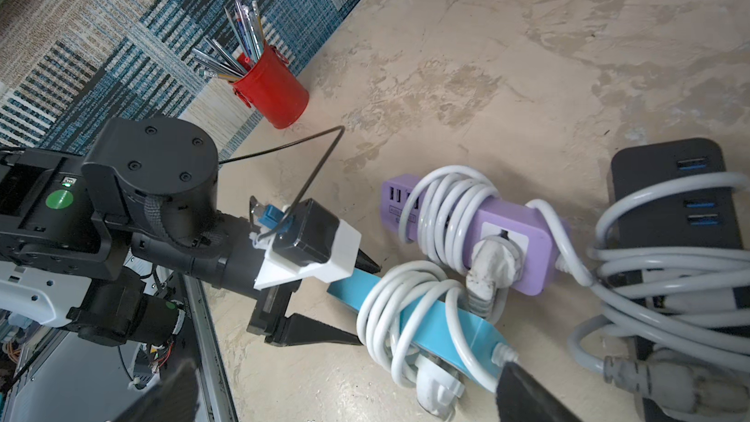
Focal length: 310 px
What translation of the gripper, in its own frame, lands the fingertips on the black strip near 675,184? Spell it out.

Right by eighteen centimetres, up by two centimetres, forward by ten centimetres.

What's the forward offset of the purple strip near 510,226 from the fingertips along the tool axis? Spell it out.

Thirteen centimetres.

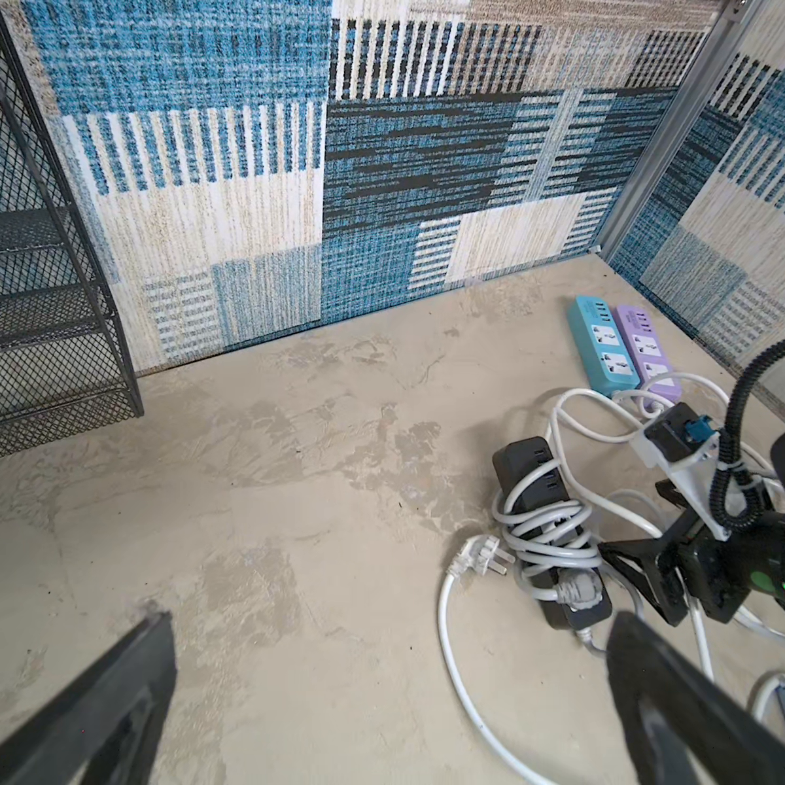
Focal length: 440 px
What's the forward offset of the plug near 475,553 from the fingertips along the tool axis? Spell it out.

Twenty-four centimetres.

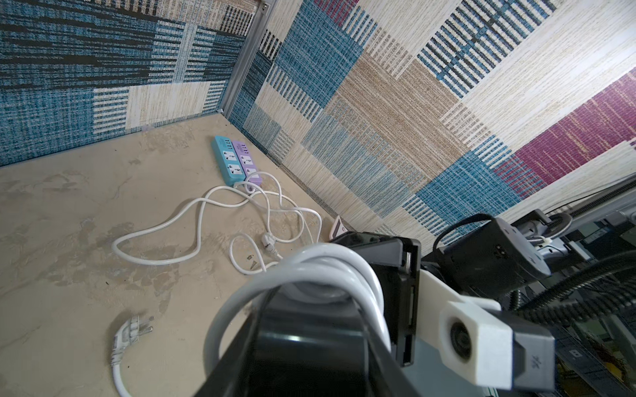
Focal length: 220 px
What's the forward offset of the plug near 132,333 from the fingertips along the tool axis? Spell it out.

Fourteen centimetres.

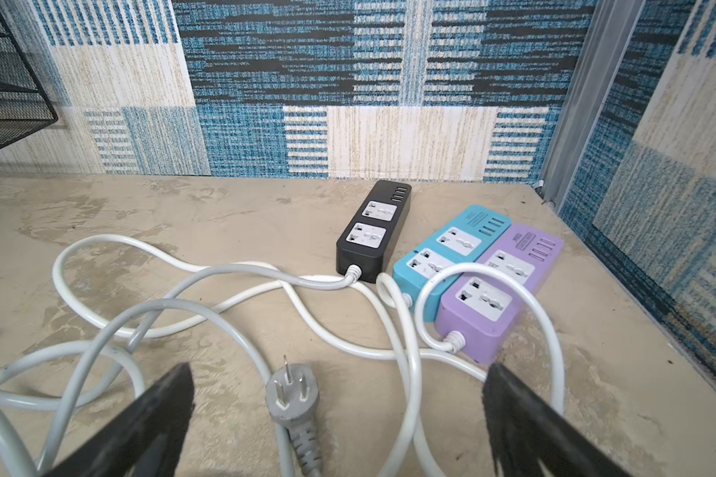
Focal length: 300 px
What's the forward offset of the grey plug near 290,392 from the fingertips along the tool axis? Spell it out.

Six centimetres.

